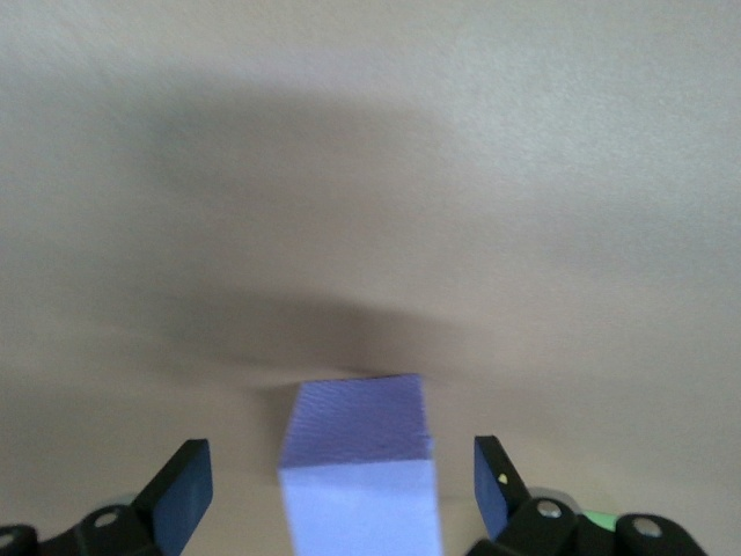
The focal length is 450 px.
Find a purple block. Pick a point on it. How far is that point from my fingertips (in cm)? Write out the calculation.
Where the fingertips would meet: at (343, 443), depth ≈ 16.4 cm
Purple block: at (356, 472), depth ≈ 16.9 cm
Forward = object depth − fingertip depth = 16.9 − 16.4 = 0.5 cm
Right of the fingertips ≈ 0.4 cm
Down from the fingertips ≈ 1.3 cm
Straight-line distance = √(forward² + right² + down²) = √(0.5² + 0.4² + 1.3²) = 1.4 cm
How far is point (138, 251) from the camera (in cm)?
19.9
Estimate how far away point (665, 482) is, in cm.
23.5
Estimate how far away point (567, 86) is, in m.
0.17
